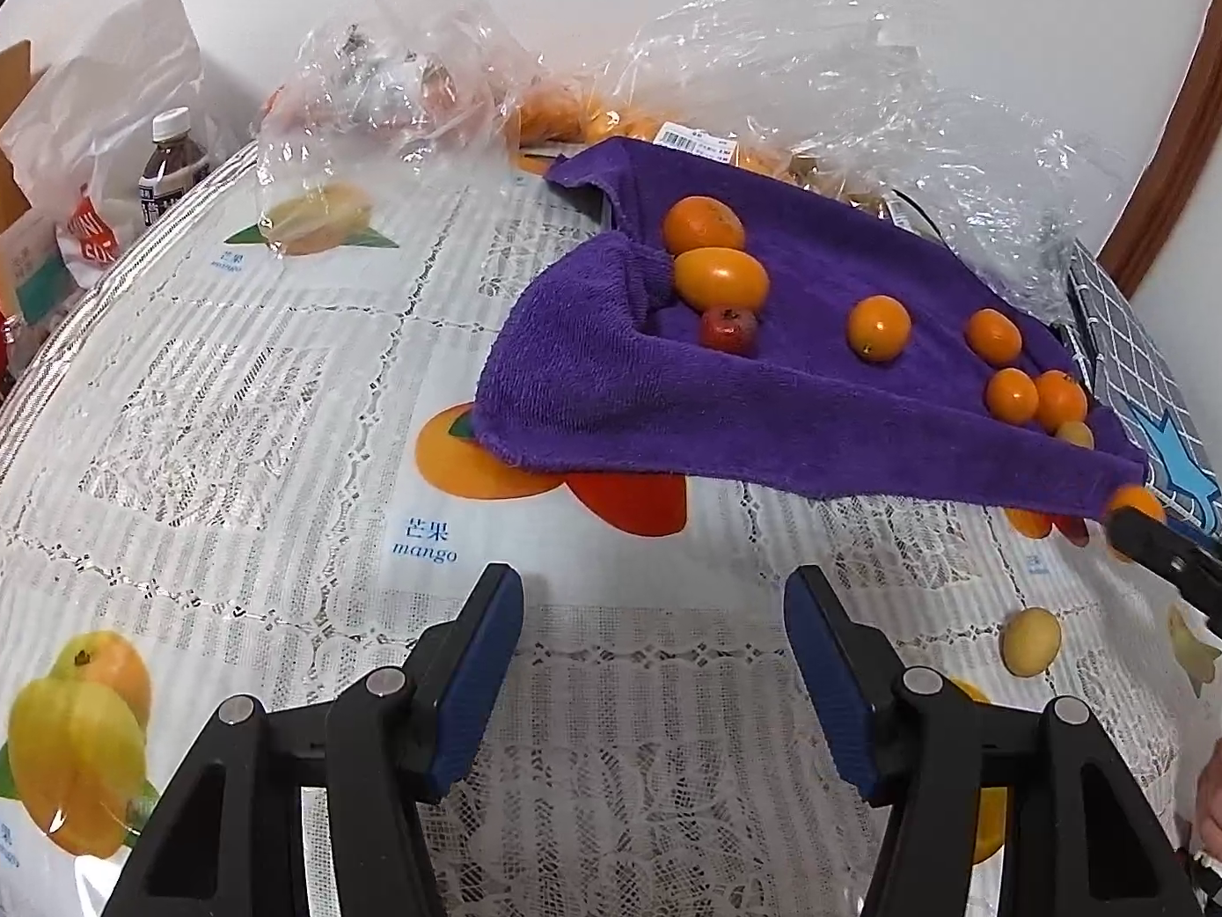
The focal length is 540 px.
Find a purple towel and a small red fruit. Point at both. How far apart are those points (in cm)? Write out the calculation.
Purple towel: at (750, 371), depth ≈ 16.0 cm
Small red fruit: at (728, 329), depth ≈ 20.1 cm
Difference across the image ≈ 2.1 cm
Depth difference = 20.1 − 16.0 = 4.1 cm
Straight-line distance = √(difference across the image² + depth difference²) = √(2.1² + 4.1²) = 4.6 cm
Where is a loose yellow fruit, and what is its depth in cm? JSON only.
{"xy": [1029, 641], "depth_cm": 14.7}
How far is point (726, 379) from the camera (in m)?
0.16
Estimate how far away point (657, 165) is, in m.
0.29
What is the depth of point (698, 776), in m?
0.11
